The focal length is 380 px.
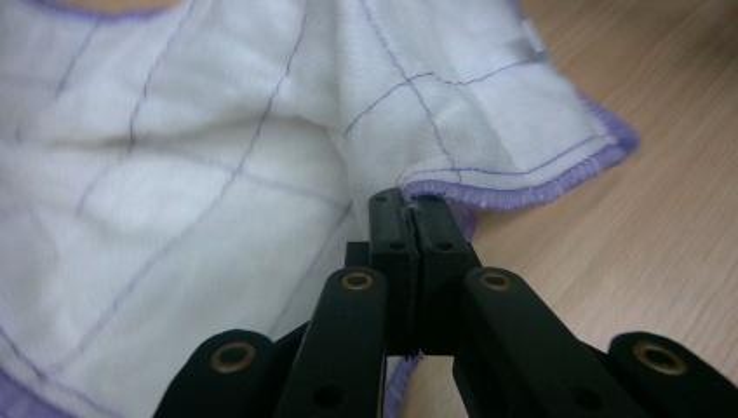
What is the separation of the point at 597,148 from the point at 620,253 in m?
0.037

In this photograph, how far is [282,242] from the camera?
0.366ft

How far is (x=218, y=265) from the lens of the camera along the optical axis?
12.9 centimetres

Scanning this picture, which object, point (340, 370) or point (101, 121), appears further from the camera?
point (101, 121)

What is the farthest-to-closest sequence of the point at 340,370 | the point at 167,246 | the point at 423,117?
the point at 167,246 → the point at 423,117 → the point at 340,370

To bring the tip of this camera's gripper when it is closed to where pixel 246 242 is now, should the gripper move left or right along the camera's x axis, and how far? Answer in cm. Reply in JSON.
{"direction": "left", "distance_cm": 4.9}

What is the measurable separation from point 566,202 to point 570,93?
3.9cm

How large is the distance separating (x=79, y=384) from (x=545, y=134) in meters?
0.151

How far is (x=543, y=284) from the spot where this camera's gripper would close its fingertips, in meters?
0.051

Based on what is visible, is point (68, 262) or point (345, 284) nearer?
point (345, 284)

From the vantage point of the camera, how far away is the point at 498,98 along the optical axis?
0.424 ft

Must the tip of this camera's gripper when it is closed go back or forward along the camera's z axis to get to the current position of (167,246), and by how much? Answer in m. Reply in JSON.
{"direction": "forward", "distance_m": 0.020}

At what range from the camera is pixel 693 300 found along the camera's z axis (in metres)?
0.119

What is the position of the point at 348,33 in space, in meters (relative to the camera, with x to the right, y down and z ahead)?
(-0.007, -0.061, 0.130)

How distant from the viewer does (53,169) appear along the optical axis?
149 millimetres

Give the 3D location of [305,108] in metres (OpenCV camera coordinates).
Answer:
(-0.023, -0.036, 0.136)

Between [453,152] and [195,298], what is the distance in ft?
0.278

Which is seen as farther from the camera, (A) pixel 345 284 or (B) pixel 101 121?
(B) pixel 101 121

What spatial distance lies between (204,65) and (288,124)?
52mm

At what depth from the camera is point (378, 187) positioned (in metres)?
0.104

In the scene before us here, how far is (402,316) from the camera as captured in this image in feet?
0.257

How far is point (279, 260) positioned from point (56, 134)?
121 mm

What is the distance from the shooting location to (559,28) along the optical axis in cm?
17.2

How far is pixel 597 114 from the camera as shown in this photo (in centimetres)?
14.8

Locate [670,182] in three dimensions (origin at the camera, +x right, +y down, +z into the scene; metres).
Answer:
(0.111, -0.010, 0.137)

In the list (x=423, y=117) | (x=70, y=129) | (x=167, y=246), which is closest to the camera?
(x=423, y=117)

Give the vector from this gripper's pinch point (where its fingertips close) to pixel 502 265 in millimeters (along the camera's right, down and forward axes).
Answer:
(35, 11, 12)
